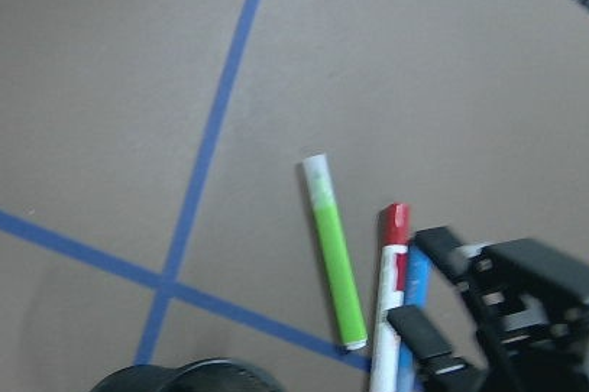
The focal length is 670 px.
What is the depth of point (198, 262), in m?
0.415
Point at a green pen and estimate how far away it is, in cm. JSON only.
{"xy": [345, 297], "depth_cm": 45.1}
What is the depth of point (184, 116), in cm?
42.4
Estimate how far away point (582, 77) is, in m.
0.631
